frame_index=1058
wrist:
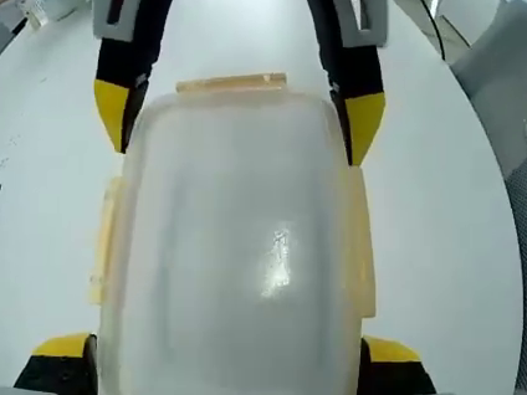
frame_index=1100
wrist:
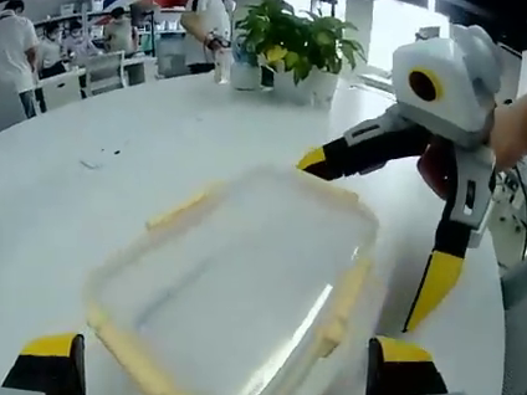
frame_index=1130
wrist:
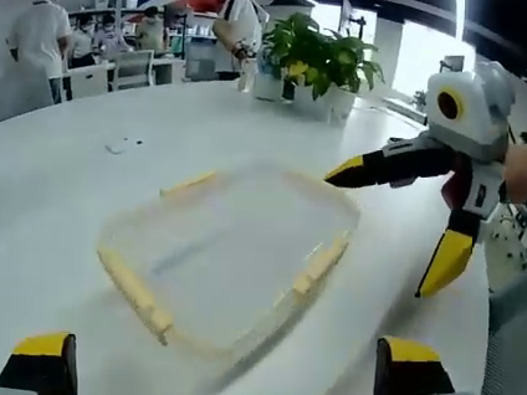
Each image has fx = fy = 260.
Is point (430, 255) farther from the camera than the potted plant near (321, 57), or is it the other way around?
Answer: potted plant near (321, 57)
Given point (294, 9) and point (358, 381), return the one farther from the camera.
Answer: point (294, 9)
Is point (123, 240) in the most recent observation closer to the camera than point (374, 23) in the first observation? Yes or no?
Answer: No.
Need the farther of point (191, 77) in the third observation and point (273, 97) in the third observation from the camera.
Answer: point (191, 77) in the third observation
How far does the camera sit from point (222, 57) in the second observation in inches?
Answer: 33.7
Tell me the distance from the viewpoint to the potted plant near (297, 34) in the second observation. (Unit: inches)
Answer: 24.4
